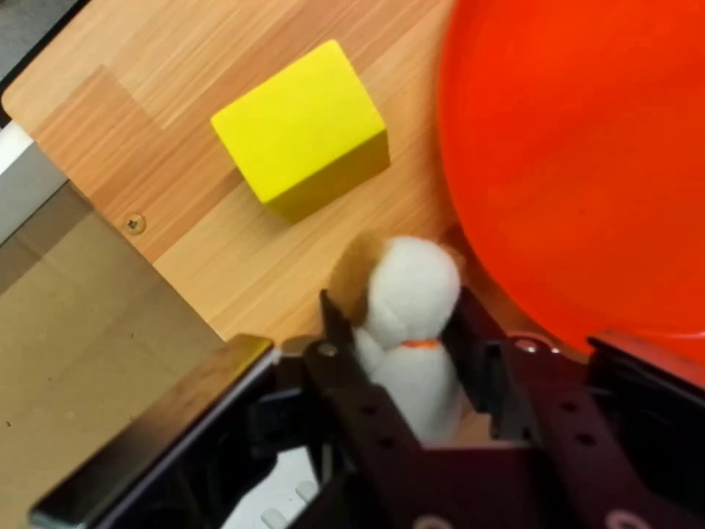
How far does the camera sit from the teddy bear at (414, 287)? 14.6 cm
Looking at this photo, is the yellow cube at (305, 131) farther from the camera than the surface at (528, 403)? yes
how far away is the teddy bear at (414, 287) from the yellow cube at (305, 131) 5.1 cm
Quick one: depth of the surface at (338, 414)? 9.5 cm
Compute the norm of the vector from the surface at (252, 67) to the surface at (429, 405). 12.2 cm
